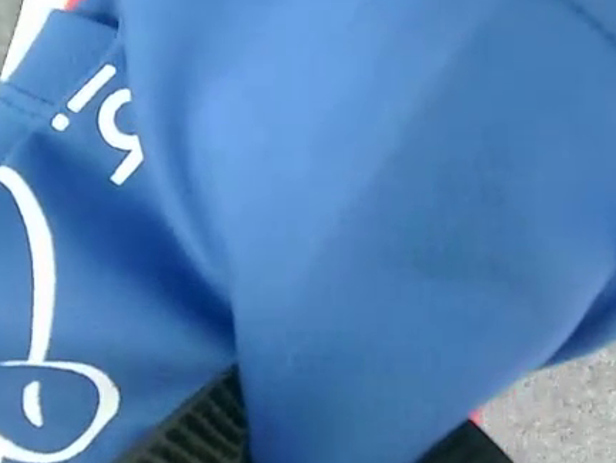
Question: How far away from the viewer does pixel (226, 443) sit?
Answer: Estimated at 10 cm.

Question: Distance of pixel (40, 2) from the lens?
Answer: It's about 21 cm away.

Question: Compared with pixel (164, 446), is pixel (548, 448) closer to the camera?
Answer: No

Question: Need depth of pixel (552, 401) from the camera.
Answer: Close to 29 cm.

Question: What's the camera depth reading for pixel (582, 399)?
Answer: About 30 cm from the camera.

